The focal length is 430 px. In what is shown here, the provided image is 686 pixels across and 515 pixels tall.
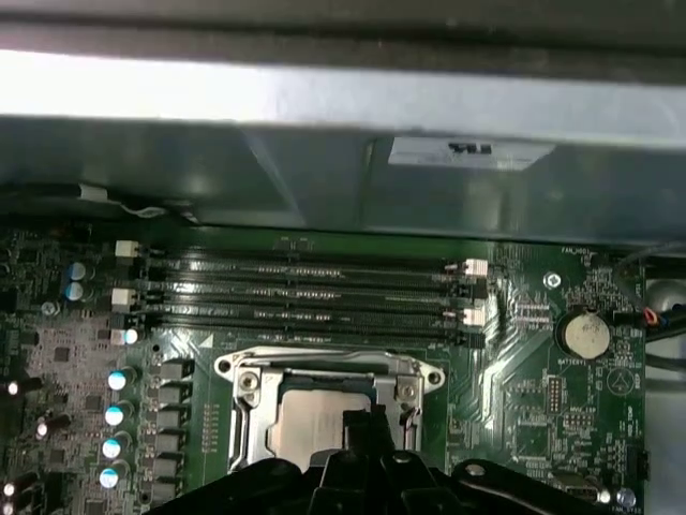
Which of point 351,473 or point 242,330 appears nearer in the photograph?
point 351,473

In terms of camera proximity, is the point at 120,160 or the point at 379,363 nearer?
the point at 120,160

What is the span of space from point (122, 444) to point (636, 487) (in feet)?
0.745

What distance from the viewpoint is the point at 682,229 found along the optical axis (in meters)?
0.145

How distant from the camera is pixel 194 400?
189 mm

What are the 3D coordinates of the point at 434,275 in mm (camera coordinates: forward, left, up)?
(190, -42, -6)

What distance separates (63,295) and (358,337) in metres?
0.136

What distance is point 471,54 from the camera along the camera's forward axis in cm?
4.5

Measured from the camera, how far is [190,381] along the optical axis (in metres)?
0.190

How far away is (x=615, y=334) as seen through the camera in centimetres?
19.2

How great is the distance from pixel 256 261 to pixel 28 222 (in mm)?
106

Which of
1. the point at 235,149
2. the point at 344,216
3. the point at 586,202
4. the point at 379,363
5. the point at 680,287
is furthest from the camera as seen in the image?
the point at 680,287

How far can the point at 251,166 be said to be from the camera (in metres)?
0.107

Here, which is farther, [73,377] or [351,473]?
[73,377]

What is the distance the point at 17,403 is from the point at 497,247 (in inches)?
8.93

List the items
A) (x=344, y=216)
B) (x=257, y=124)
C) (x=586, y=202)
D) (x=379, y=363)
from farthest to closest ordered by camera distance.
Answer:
(x=379, y=363) > (x=344, y=216) > (x=586, y=202) > (x=257, y=124)

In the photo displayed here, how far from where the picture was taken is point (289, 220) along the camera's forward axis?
0.173m

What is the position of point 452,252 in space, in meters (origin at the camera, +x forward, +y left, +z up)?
(0.192, -0.051, 0.004)

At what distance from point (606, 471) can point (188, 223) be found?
218 millimetres

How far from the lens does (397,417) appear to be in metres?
0.181

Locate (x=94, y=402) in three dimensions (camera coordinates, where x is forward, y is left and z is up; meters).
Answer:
(0.189, 0.110, -0.063)

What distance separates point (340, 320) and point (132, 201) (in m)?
0.099

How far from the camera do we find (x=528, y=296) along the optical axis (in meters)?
0.193
